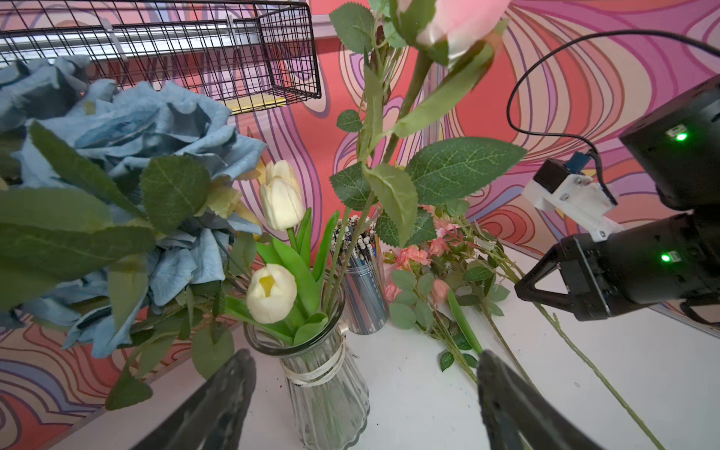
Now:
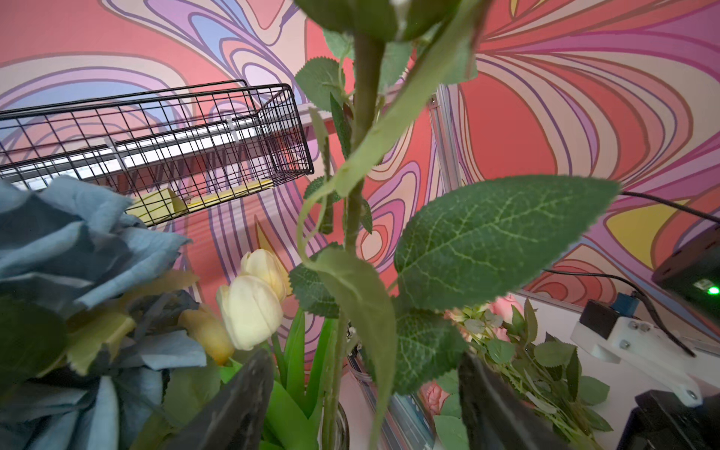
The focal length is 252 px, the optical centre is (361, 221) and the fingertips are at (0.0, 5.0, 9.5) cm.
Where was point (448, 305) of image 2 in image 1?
[433, 202]
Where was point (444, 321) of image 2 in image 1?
[428, 214]
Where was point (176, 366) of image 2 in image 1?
[246, 231]
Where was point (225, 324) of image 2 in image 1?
[267, 210]
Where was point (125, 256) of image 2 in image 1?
[232, 150]
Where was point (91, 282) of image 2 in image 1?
[226, 163]
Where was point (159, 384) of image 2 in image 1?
[229, 243]
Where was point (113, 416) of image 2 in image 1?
[218, 252]
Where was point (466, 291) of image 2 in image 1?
[444, 195]
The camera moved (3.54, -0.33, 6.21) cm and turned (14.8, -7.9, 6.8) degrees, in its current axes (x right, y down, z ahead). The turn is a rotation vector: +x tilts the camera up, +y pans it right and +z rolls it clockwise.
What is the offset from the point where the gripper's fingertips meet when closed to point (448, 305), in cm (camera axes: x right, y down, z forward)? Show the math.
Match in image 1: (433, 202)
Lens distortion: small, but non-square pixels can throw off triangulation
Depth: about 8.0 cm
Right of the camera: about 2.8 cm
Down from the camera: about 2.5 cm
Offset = (right, down, depth) - fingertips = (2.8, 2.5, 8.0) - (0.0, 5.0, 9.5) = (2.8, -2.5, -1.5) cm
If I closed now, would that point be between the fingertips? no
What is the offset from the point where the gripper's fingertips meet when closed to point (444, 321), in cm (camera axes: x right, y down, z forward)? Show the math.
Match in image 1: (428, 214)
Lens distortion: small, but non-square pixels can throw off triangulation
Depth: about 8.7 cm
Right of the camera: about 2.9 cm
Down from the camera: about 3.3 cm
Offset = (right, down, depth) - fingertips = (2.9, 3.3, 8.7) - (0.0, 5.0, 9.5) = (2.9, -1.7, -0.8) cm
If I closed now, would that point be between the fingertips? no
